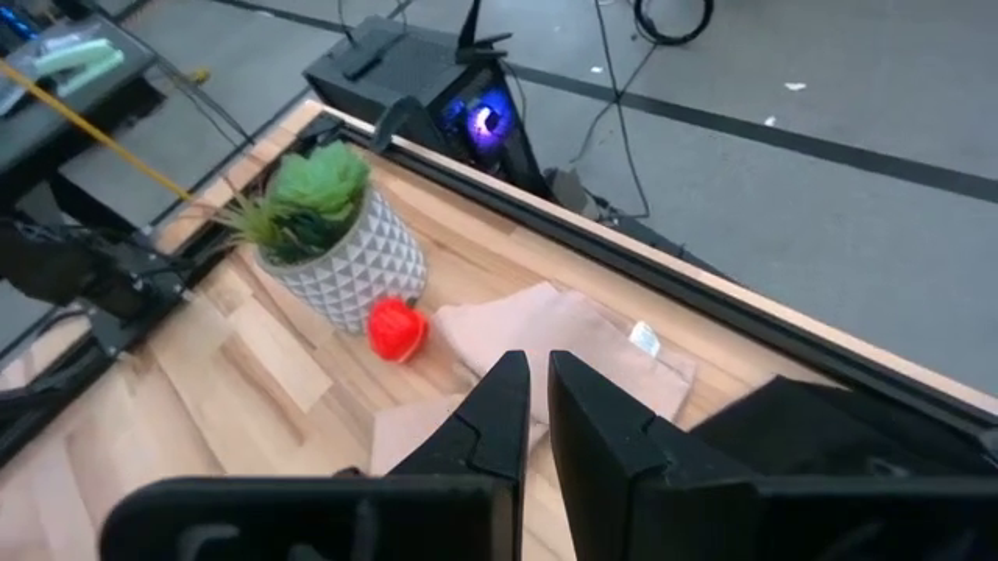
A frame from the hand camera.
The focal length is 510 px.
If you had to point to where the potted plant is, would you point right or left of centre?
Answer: Left
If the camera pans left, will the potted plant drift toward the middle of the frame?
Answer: Yes
